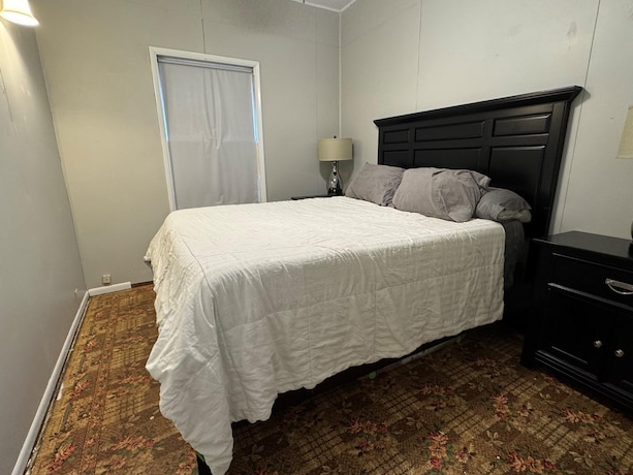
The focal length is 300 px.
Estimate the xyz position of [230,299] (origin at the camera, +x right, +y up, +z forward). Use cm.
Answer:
(-30, -22, 107)

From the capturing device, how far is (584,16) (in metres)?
1.70

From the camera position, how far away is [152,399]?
1614 mm

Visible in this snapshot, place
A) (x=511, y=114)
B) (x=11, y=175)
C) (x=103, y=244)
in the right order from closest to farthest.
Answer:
(x=11, y=175)
(x=511, y=114)
(x=103, y=244)

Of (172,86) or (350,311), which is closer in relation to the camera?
(350,311)

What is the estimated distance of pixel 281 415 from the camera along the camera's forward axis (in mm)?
1476

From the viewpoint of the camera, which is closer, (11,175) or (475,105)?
(11,175)

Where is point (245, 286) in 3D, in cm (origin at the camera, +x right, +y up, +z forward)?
(-26, -18, 109)

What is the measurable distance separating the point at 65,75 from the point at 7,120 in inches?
48.4

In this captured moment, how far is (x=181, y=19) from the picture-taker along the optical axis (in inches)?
112

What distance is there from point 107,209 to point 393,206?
2619 millimetres

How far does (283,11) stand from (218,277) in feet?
11.2

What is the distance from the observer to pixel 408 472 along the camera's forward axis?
119cm

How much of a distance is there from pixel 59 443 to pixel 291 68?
12.0ft

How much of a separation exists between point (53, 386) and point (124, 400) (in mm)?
437

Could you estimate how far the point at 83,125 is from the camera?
8.63 feet

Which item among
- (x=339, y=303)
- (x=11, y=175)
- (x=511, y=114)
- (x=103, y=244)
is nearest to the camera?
(x=339, y=303)

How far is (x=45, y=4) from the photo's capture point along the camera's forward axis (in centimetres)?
238

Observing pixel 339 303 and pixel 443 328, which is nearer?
pixel 339 303

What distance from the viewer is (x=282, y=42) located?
3344 millimetres

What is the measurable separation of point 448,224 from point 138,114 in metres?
2.87

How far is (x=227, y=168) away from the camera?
3.39m

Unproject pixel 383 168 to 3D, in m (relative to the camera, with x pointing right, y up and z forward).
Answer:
(0.64, 0.66, 2.88)
